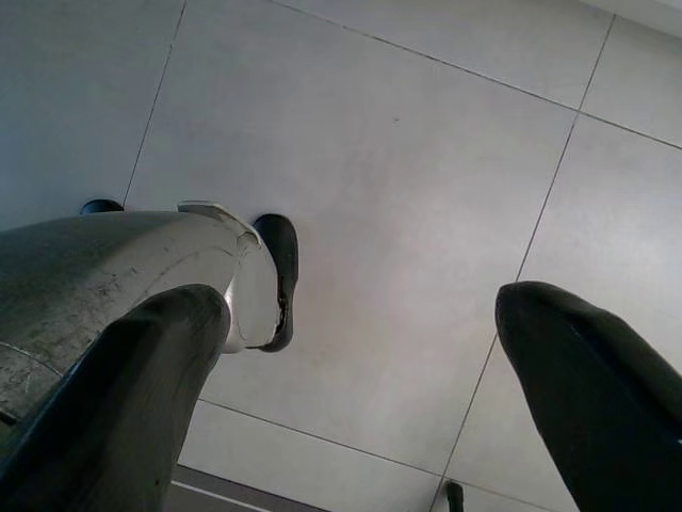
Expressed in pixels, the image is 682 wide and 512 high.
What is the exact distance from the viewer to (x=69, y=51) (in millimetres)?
593

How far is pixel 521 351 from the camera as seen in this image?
0.094 metres

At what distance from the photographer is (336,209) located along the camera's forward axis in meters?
0.628

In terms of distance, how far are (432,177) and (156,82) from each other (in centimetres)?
41.0

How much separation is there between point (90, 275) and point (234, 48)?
0.549 m

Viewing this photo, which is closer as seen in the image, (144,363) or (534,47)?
(144,363)

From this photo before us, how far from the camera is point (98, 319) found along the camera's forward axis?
0.124 metres

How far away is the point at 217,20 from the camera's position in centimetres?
58.7

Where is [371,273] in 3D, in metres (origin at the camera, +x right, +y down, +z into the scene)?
(0.045, 0.033, 0.641)

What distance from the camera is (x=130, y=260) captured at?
0.148 metres

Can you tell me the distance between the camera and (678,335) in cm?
65.1

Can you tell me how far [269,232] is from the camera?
0.595 m

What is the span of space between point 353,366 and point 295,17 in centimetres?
50.8

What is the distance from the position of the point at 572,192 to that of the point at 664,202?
0.443 feet

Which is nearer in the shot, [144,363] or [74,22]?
[144,363]

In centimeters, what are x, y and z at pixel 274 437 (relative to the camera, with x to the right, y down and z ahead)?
(-10.5, 29.5, 67.8)

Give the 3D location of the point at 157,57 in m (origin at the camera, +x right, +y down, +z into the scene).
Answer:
(-0.253, -0.267, 0.591)

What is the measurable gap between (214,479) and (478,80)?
718mm

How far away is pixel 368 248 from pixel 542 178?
0.273 meters

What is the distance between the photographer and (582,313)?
0.076 m

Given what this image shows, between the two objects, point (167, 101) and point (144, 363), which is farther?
point (167, 101)
